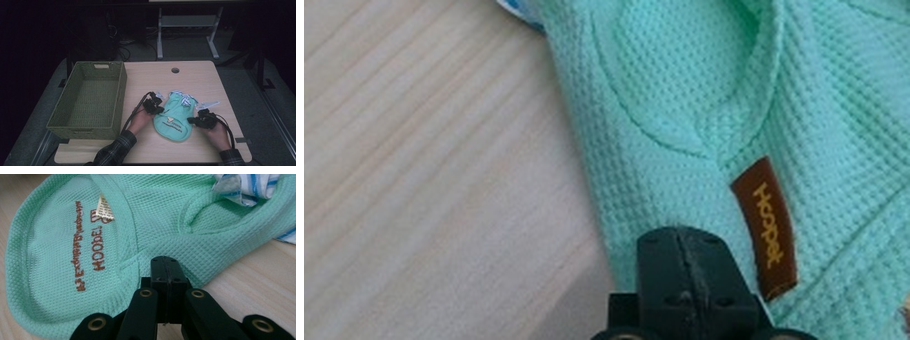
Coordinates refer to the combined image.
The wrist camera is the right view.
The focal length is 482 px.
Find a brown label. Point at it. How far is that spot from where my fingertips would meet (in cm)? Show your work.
Where the fingertips would meet: at (678, 265), depth ≈ 11.2 cm
Brown label: at (764, 226), depth ≈ 9.5 cm
Ahead = object depth - fingertip depth = 9.5 - 11.2 = -1.7 cm
Right of the fingertips ≈ 1.5 cm
Down from the fingertips ≈ -0.9 cm
Total distance = √(ahead² + right² + down²) = √((-1.7)² + 1.5² + (-0.9)²) = 2.4 cm
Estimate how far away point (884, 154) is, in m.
0.097
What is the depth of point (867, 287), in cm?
8.7
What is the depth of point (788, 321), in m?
0.088
